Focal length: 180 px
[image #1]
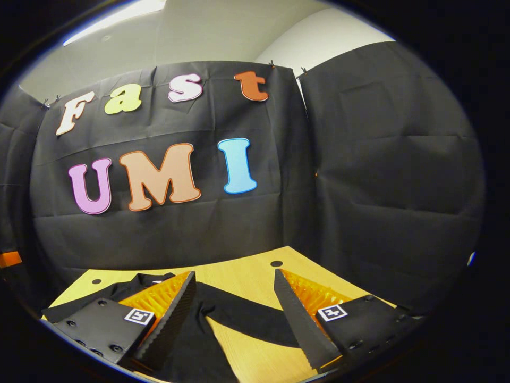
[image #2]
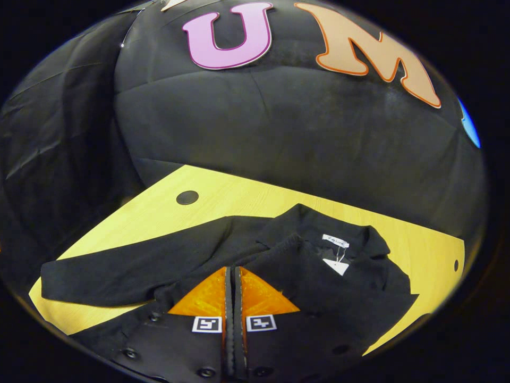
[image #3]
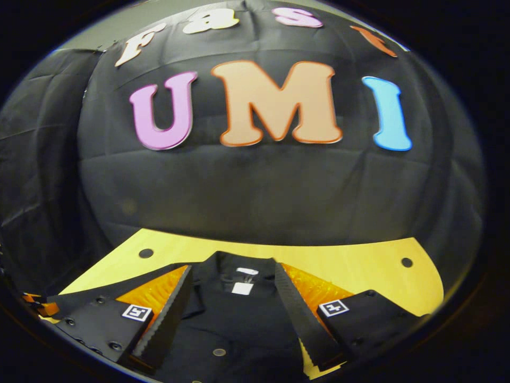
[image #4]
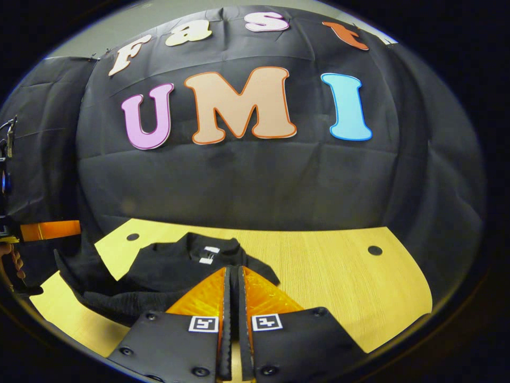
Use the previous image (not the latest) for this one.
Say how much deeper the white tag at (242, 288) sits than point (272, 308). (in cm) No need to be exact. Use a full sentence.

The depth of the white tag at (242, 288) exceeds that of point (272, 308) by 6 cm.

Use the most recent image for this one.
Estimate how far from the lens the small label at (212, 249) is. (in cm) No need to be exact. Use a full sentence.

The distance between the camera and the small label at (212, 249) comes out to 42 cm.

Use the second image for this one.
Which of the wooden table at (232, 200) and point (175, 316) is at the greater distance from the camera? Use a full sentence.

Comparing how far the wooden table at (232, 200) and point (175, 316) are from the camera, the farther is the wooden table at (232, 200).

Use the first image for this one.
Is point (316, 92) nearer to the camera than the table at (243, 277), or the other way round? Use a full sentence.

Weighing the table at (243, 277) against point (316, 92) for camera distance, the nearer is the table at (243, 277).

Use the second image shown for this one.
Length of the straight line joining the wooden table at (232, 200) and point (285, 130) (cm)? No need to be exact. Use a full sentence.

The segment joining the wooden table at (232, 200) and point (285, 130) has a length of 22 cm.

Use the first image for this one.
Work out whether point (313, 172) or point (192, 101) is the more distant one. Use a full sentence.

Comparing point (192, 101) and point (313, 172), the more distant object is point (313, 172).

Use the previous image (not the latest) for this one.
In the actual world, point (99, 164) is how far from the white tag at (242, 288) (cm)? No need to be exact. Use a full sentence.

The estimated distance from the white tag at (242, 288) to point (99, 164) is 77 cm.

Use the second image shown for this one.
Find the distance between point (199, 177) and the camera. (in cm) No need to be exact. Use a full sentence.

The range from the camera to point (199, 177) is 43 cm.

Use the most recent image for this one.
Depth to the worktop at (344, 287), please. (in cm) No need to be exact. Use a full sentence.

The worktop at (344, 287) sits 29 cm from the camera.

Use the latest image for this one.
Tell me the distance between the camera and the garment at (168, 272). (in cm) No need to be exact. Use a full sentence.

Relative to the camera, the garment at (168, 272) sits at a depth of 31 cm.

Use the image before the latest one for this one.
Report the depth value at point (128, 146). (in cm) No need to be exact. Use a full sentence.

The range from the camera to point (128, 146) is 52 cm.

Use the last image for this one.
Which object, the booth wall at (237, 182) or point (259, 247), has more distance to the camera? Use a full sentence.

For the booth wall at (237, 182) versus point (259, 247), the deeper object is the booth wall at (237, 182).

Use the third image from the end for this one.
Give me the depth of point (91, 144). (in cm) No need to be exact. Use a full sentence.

The distance between the lens and point (91, 144) is 44 cm.

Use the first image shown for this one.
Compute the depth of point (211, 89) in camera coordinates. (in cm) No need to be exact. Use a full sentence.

The picture puts point (211, 89) at a depth of 78 cm.

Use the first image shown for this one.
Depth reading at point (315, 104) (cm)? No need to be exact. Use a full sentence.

The range from the camera to point (315, 104) is 89 cm.

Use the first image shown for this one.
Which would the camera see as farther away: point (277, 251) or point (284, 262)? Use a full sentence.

When point (277, 251) and point (284, 262) are compared by camera distance, the farther is point (277, 251).

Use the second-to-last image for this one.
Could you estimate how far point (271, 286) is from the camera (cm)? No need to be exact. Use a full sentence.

The distance from the camera to point (271, 286) is 30 cm.

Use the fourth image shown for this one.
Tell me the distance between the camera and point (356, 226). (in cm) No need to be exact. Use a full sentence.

The camera is separated from point (356, 226) by 57 cm.

